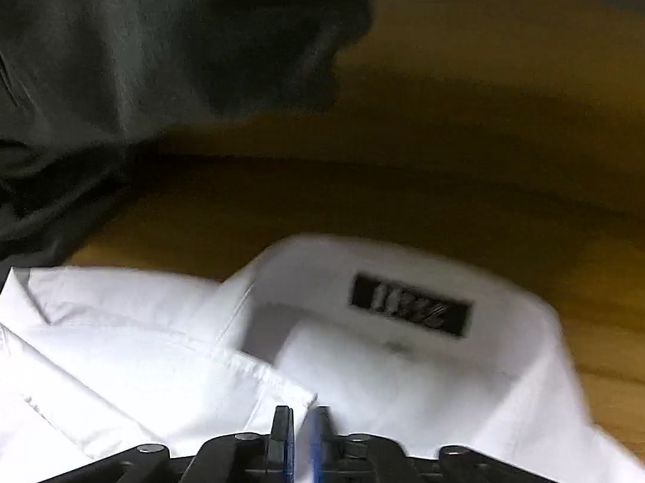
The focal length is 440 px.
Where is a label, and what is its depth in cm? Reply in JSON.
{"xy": [408, 312], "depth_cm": 18.7}
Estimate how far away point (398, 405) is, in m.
0.17
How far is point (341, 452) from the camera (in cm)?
9.9
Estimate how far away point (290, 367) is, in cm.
18.9
